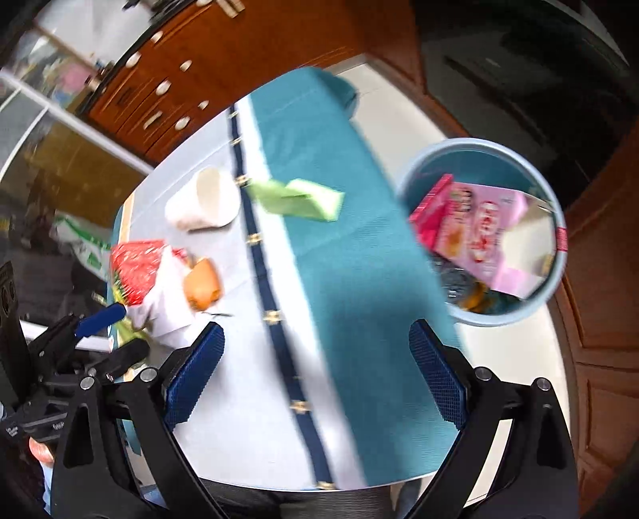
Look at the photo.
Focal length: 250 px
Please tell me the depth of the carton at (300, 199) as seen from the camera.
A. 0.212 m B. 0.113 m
A

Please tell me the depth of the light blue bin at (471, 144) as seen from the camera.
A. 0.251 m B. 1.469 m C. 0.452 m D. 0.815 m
A

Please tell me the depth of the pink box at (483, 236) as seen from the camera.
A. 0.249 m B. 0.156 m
A

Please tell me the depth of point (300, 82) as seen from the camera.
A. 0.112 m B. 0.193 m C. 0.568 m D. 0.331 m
D

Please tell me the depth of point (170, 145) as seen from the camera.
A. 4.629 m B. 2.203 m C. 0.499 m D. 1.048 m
D

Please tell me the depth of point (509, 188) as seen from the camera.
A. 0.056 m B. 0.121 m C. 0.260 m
C

